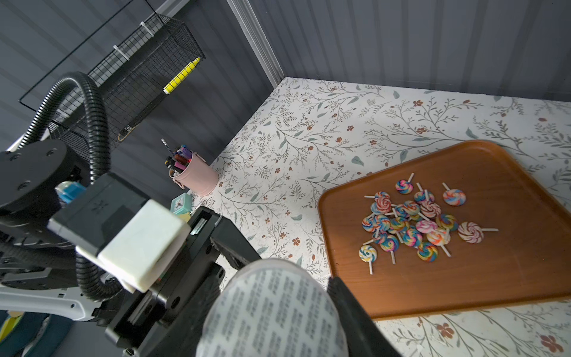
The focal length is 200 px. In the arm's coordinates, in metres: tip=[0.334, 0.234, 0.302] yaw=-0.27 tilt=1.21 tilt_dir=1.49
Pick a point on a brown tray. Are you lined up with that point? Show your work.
Brown tray: pixel (514, 269)
Where the gripper would land, going straight down: (278, 289)
Offset right in the picture ≈ 0.193 m
Offset up in the picture ≈ 0.057 m
Picture right, in the arm's axes = (cos(yaw), sin(yaw)) = (cos(-0.27), sin(-0.27)) = (0.964, -0.267)
Picture up, in the arm's axes = (-sin(yaw), cos(yaw)) = (0.267, 0.964)
Move = offset right * picture right + offset up * picture up = 0.193 * (0.964, -0.267) + 0.057 * (0.267, 0.964) = (0.201, 0.003) m
Goal = tip + move = (0.334, 0.234) + (0.201, 0.003) = (0.535, 0.237) m
Length of the move = sqrt(0.201^2 + 0.003^2) = 0.201 m
Lined up (within 0.02 m)? 0.201 >= 0.02, so no
